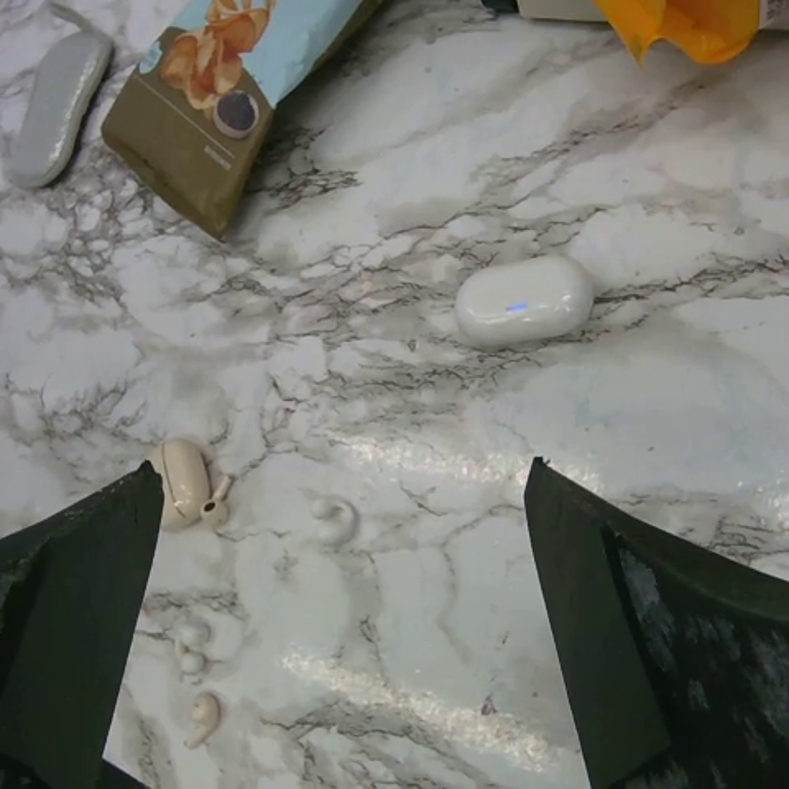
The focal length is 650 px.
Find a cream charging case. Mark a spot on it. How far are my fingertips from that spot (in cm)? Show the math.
Where the fingertips would meet: pixel (341, 483), depth ≈ 14.9 cm
Cream charging case: pixel (533, 299), depth ≈ 30.4 cm
Forward = object depth − fingertip depth = 30.4 − 14.9 = 15.5 cm
Right of the fingertips ≈ 8.4 cm
Down from the fingertips ≈ -6.6 cm
Distance = √(forward² + right² + down²) = √(15.5² + 8.4² + (-6.6)²) = 18.8 cm
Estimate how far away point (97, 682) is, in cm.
11.4
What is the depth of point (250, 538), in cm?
37.6
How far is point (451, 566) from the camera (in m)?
0.315
